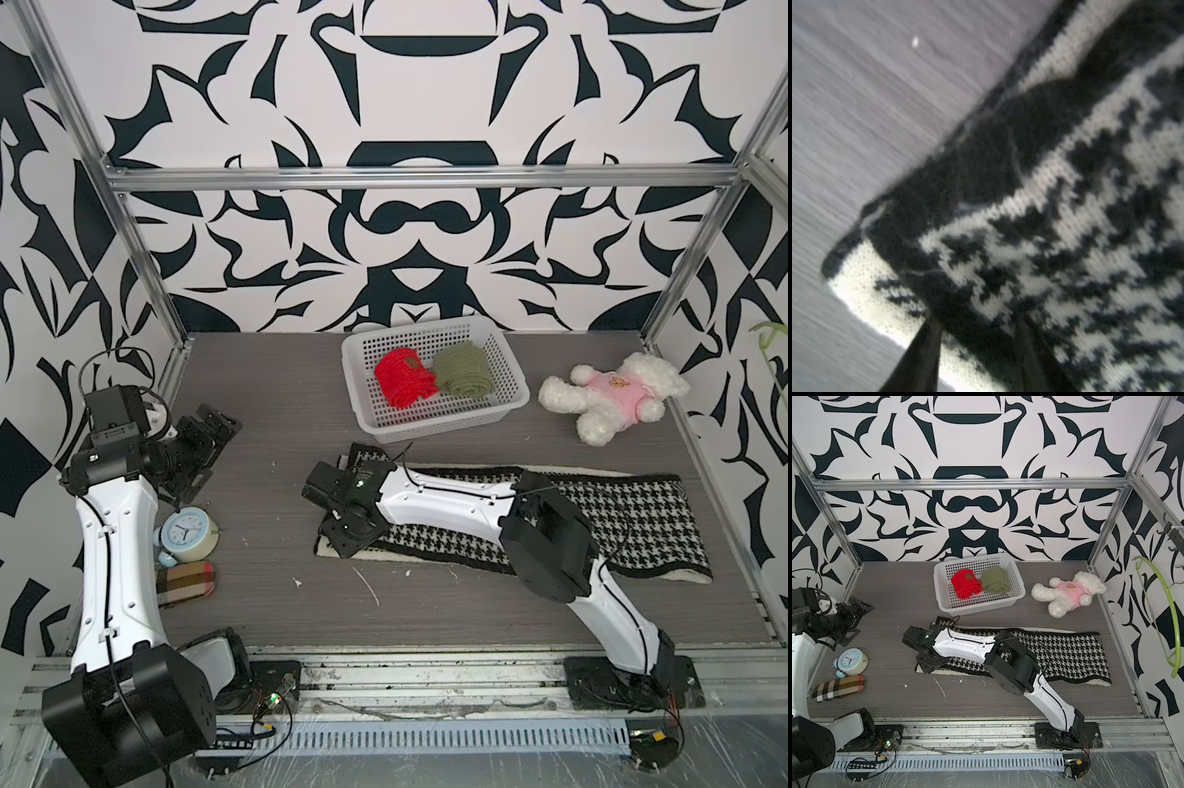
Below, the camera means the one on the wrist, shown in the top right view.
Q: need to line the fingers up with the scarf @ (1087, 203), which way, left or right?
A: right
